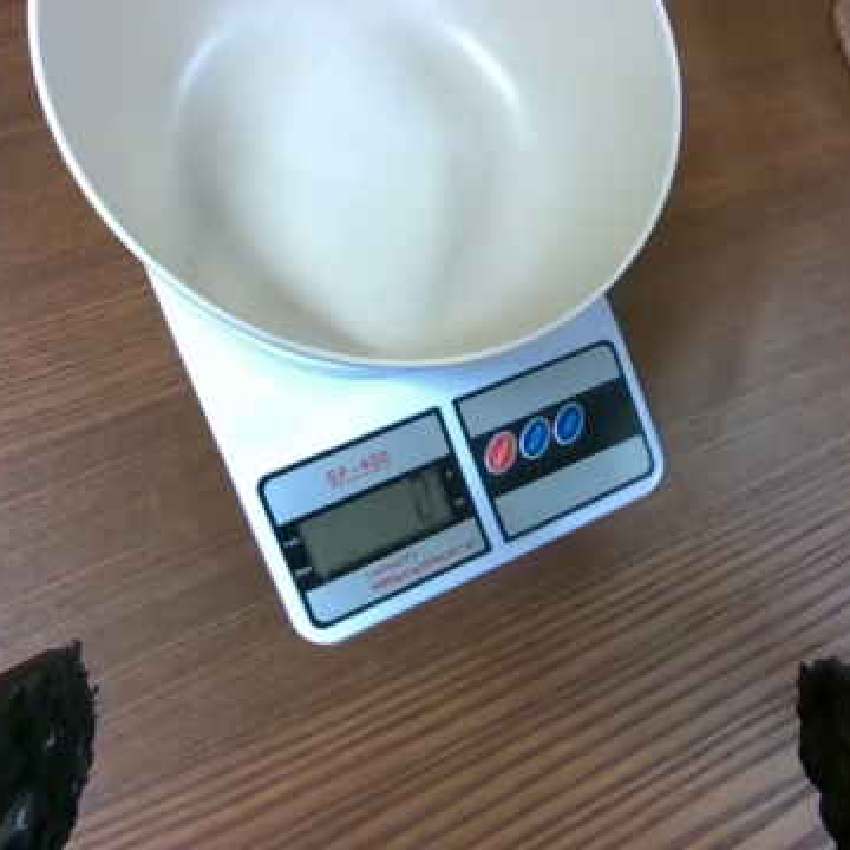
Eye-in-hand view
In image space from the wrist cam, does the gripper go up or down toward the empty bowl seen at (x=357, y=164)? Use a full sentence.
To line up on the empty bowl seen at (x=357, y=164), the camera view shows the gripper should go up.

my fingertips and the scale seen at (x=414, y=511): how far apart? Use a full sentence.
From the end effector fingertips to the scale seen at (x=414, y=511) it is 6.8 in.

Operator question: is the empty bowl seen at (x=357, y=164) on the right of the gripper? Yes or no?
no

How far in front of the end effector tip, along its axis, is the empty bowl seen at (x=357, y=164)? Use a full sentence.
Along the gripper's pointing direction, the empty bowl seen at (x=357, y=164) lies ahead of the fingertips by 7.9 in.

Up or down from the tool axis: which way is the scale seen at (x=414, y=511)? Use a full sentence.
To aim directly at the scale seen at (x=414, y=511), the end effector must shift, in its own frame, down.

